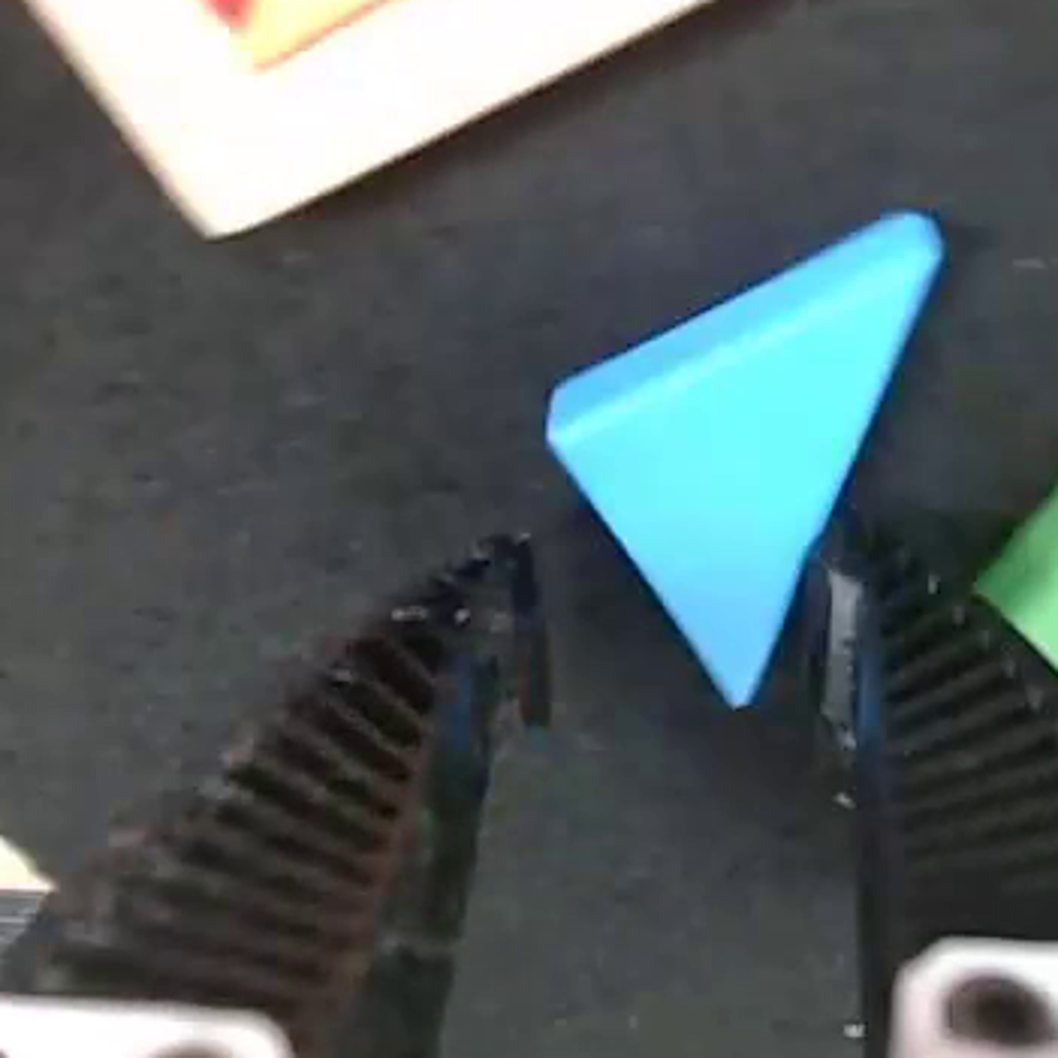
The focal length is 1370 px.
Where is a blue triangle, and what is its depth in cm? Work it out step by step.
Pixel: (712, 435)
Opposite edges: (603, 362), (849, 469)
Apparent size = sqrt((849 - 603)^2 + (469 - 362)^2) = 268 px
Physical size ≈ 2.3 cm
Depth = focal length * physical size / apparent size = 1370 * 2.3 / 268 = 11.8 cm
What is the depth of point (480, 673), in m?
0.113
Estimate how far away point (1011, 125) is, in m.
0.105
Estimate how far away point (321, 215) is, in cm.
11.1
